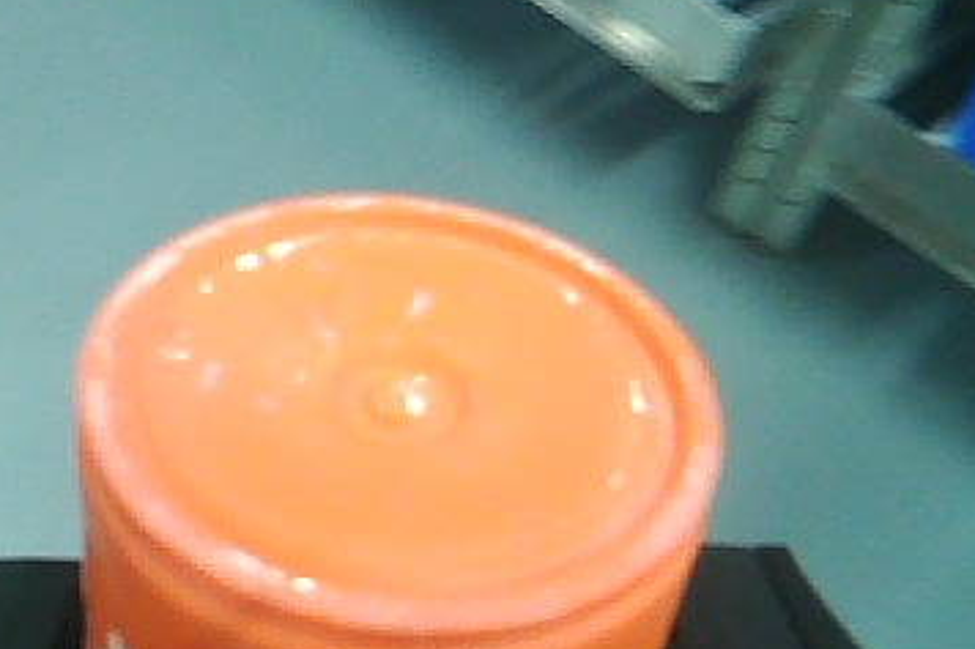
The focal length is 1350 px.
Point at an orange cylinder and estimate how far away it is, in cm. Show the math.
Location: (403, 444)
Edges: (86, 583), (683, 583)
Span in pixels = 683 - 86 = 597 px
Real span ≈ 4.4 cm
Distance from the camera = focal length · real span / span in pixels = 1350 · 4.4 / 597 = 9.9 cm
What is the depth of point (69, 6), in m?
1.73
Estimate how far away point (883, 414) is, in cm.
150.6
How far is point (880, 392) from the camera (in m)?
1.52
